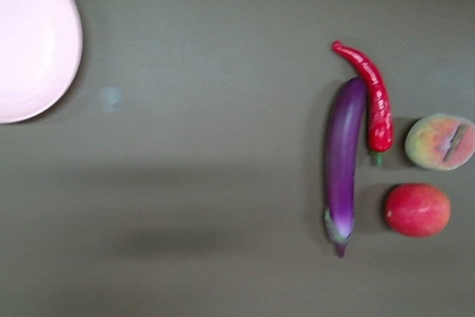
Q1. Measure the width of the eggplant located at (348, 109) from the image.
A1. For the eggplant located at (348, 109), the width is 3.9cm.

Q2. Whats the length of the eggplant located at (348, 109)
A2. At its longest, the eggplant located at (348, 109) measures roughly 22.6cm.

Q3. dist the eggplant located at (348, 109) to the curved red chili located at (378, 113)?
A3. The direct distance between the eggplant located at (348, 109) and the curved red chili located at (378, 113) works out to 5.0cm.

